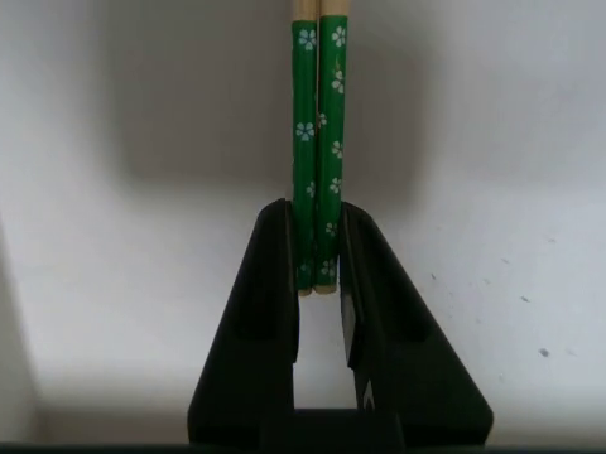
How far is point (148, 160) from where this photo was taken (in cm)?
14.0

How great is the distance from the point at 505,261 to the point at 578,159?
0.136 feet

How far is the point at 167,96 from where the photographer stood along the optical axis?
0.129m

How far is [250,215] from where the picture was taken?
15.0 cm

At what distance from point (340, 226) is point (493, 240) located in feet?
0.217

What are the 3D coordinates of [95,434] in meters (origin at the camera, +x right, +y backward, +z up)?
(-0.102, -0.197, -0.102)

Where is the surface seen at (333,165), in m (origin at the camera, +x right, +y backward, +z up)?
(0.008, -0.112, 0.017)

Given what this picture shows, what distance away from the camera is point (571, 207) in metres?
0.145

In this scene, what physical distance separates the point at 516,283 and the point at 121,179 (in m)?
0.150

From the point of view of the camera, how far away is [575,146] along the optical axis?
0.445 feet

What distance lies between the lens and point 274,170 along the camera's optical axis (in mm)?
142

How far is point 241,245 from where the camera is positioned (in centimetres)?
15.4

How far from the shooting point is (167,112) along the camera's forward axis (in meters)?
0.132

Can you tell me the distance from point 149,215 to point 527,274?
0.141 metres
